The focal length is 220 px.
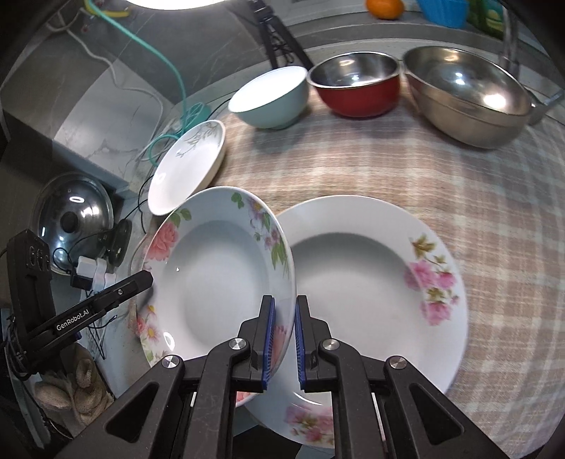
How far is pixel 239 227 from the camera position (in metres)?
0.162

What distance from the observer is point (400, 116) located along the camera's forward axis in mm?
189

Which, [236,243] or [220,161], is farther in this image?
[220,161]

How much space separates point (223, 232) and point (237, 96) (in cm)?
20.6

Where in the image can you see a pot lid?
(71, 215)

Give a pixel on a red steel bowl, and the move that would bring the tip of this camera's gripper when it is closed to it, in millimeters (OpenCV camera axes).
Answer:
[357,87], offset (68, -185, 27)

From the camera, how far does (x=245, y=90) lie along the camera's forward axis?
24.6cm

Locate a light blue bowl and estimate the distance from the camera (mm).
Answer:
(272, 97), 203 mm

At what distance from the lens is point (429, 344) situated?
112 mm

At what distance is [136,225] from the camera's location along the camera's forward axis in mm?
451

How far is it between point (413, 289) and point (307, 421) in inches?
5.07

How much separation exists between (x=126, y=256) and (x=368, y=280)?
20.80 inches

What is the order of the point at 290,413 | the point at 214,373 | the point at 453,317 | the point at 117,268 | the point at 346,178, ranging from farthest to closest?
1. the point at 117,268
2. the point at 346,178
3. the point at 290,413
4. the point at 453,317
5. the point at 214,373

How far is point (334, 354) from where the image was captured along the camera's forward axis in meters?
0.072

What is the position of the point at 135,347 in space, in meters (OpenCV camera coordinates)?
(-0.300, 0.207, 0.327)

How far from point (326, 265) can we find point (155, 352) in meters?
0.177

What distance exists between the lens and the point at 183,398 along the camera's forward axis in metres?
0.061

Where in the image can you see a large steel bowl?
[466, 95]

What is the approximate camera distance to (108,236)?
0.480 m

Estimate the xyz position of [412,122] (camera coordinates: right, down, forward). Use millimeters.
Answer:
(141, -134, 180)

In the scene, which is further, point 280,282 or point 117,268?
point 117,268
